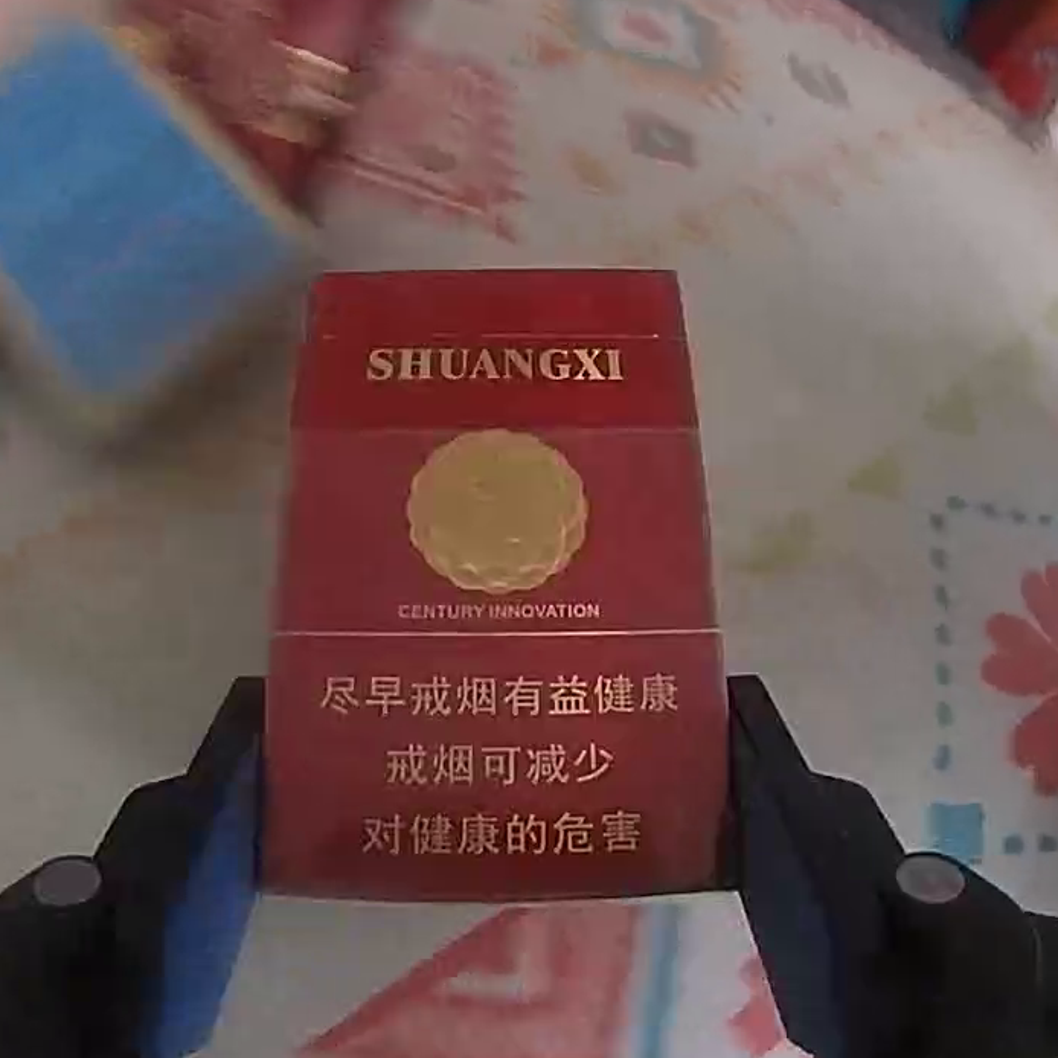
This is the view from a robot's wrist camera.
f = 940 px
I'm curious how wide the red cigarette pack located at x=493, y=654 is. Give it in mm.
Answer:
My estimate is 55 millimeters.
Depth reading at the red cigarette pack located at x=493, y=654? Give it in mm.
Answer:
It's about 112 millimeters away.
